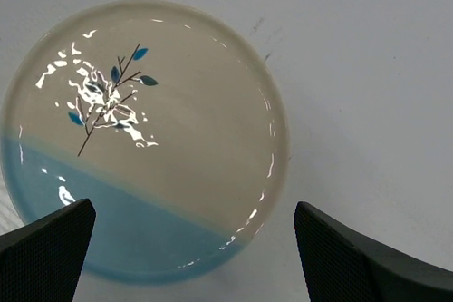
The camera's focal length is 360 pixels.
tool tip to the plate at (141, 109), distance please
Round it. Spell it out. Thirteen centimetres.
